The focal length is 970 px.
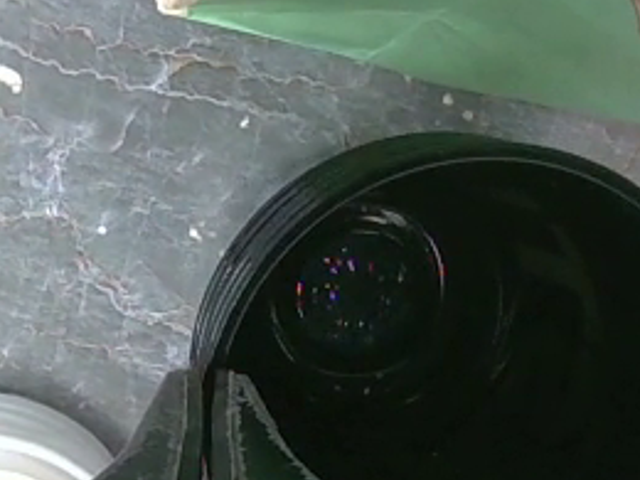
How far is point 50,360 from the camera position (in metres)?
0.26

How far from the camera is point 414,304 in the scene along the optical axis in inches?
8.93

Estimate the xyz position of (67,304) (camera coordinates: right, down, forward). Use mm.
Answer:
(-70, 18, 260)

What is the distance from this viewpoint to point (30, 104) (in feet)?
0.81

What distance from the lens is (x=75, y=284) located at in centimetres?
25.9

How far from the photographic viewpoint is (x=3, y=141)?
0.25m

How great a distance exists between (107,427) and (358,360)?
85 millimetres

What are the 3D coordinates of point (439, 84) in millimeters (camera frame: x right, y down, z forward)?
(31, -41, 263)

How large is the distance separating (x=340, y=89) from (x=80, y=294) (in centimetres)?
9.0

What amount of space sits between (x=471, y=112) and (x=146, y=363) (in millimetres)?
113

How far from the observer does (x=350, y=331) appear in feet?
0.73

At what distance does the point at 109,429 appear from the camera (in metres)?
0.27

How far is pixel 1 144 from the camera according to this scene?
249mm

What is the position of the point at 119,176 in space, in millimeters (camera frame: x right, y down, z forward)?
(-54, -17, 256)

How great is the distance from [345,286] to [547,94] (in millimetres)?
63

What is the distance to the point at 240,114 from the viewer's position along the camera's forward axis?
258 mm
